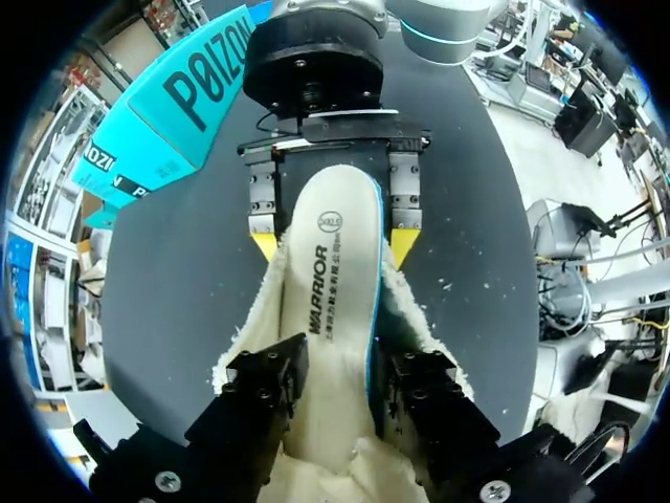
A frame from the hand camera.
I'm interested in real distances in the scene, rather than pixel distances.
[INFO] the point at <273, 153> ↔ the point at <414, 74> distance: 0.273 m
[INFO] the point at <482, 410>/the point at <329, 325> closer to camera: The point at <329, 325>
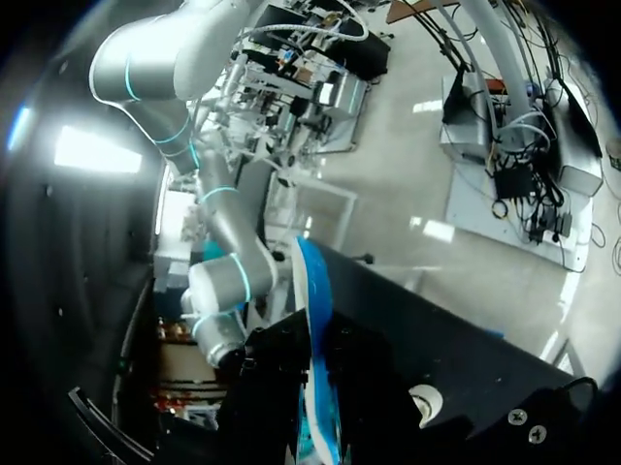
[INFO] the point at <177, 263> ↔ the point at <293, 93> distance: 4.860 m
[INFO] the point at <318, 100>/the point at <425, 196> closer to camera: The point at <425, 196>
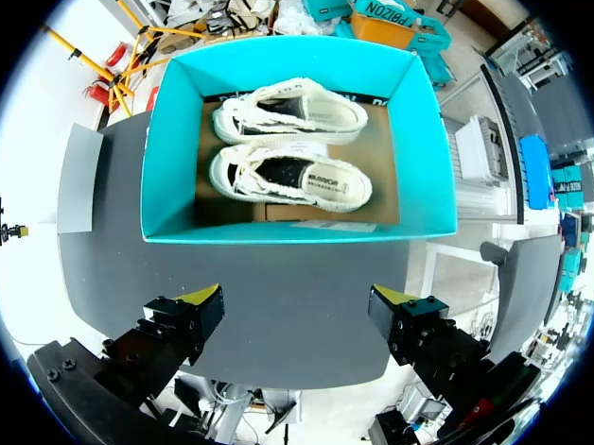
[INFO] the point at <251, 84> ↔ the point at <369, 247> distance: 0.370 m
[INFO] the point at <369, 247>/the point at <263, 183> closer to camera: The point at <263, 183>
